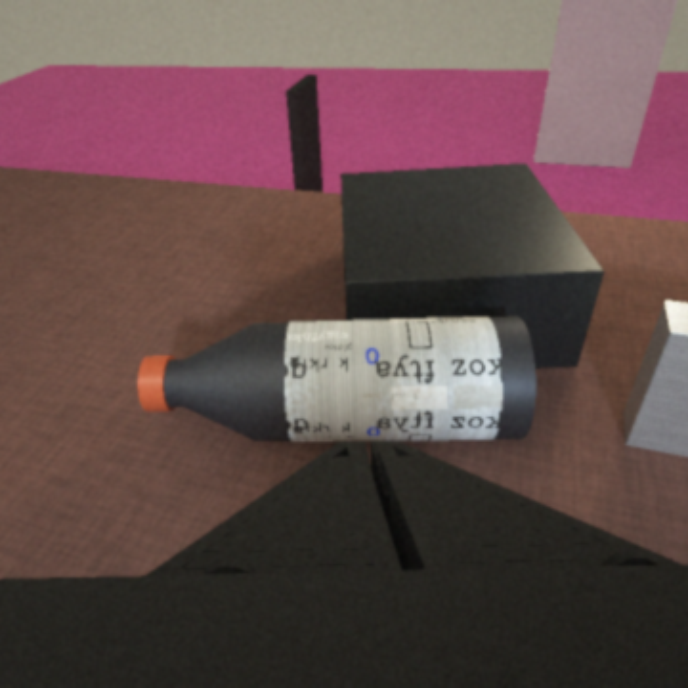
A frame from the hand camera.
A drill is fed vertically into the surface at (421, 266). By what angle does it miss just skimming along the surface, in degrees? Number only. 90
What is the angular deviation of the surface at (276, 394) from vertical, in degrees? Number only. 30
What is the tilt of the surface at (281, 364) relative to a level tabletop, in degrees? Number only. 32
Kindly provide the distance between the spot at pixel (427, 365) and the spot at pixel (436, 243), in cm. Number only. 10
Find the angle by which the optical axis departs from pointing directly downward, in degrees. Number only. 52
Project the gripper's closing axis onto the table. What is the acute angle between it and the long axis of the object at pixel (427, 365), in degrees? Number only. 4
